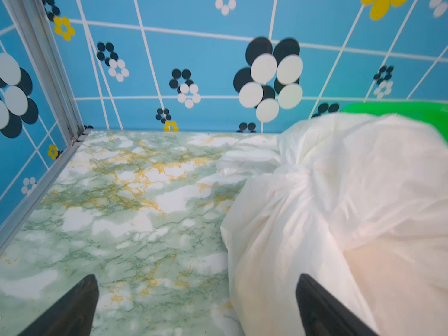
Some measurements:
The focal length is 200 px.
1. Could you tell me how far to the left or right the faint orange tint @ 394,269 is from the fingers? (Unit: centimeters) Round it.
13 to the right
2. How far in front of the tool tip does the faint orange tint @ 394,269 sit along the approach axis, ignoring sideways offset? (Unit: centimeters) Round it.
3
